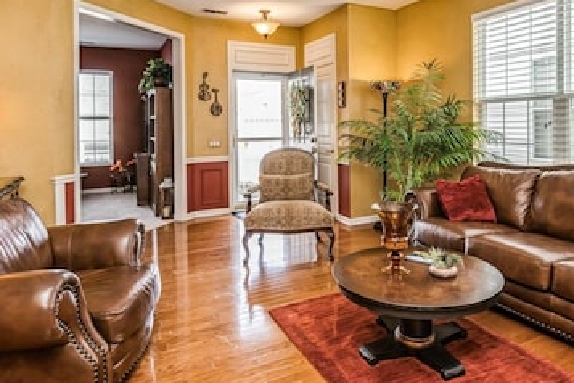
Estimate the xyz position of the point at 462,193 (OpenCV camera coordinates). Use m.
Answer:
(1.53, 0.01, 3.60)

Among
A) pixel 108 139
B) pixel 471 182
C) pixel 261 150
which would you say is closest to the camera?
pixel 471 182

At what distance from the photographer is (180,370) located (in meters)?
2.51

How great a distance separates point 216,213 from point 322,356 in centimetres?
402

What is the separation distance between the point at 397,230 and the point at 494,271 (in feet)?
2.00

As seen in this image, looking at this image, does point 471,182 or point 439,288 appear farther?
point 471,182

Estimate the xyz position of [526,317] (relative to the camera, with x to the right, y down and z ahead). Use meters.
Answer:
(1.55, 0.80, 2.73)

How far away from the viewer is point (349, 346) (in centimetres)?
261

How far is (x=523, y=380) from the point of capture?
2.19 m

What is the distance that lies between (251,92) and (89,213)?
3.10 meters

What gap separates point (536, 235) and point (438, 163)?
1499 millimetres

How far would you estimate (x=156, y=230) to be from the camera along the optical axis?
563 centimetres

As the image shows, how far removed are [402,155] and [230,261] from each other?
7.05 ft

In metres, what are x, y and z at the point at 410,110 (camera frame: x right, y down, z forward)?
(1.50, -0.98, 4.93)

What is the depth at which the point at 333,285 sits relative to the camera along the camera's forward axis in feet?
11.7

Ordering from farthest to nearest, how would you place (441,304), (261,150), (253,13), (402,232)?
(261,150) → (253,13) → (402,232) → (441,304)

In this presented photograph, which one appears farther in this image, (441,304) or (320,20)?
(320,20)

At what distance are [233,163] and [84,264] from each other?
12.1ft

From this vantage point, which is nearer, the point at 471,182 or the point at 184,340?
the point at 184,340

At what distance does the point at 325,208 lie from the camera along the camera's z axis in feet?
14.6

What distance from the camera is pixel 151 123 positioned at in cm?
711

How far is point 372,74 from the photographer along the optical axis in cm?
529

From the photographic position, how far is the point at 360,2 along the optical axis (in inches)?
197
